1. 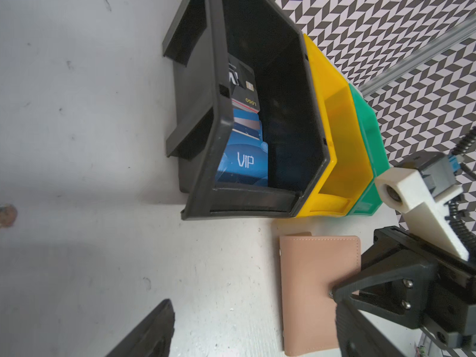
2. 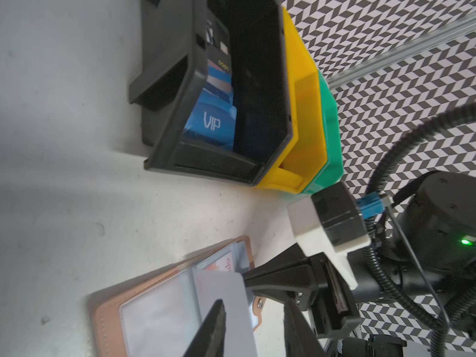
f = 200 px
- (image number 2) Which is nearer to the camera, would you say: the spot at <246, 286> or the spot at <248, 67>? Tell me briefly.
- The spot at <246, 286> sits closer.
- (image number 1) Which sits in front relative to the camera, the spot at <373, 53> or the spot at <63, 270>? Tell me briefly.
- The closer one is the spot at <63, 270>.
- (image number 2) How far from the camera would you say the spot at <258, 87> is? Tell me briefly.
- Maybe 22.7 cm.
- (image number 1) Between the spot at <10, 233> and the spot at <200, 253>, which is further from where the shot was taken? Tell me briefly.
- The spot at <200, 253> is further away.
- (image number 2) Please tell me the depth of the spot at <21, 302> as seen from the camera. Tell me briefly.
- Maybe 9.8 cm.
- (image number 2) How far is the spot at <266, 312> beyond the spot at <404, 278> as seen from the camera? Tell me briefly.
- The gap is 8.0 cm.
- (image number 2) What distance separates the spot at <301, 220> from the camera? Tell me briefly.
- 13.7 cm or so.
